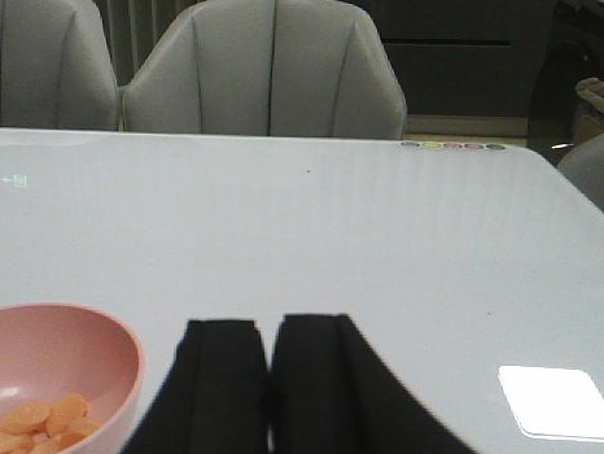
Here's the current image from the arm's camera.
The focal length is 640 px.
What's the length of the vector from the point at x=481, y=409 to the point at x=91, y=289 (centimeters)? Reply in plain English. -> 29.7 centimetres or so.
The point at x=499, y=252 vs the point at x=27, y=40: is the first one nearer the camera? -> yes
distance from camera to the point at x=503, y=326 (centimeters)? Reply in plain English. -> Roughly 48.8 centimetres from the viewpoint.
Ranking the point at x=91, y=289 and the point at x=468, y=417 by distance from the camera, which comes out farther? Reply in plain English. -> the point at x=91, y=289
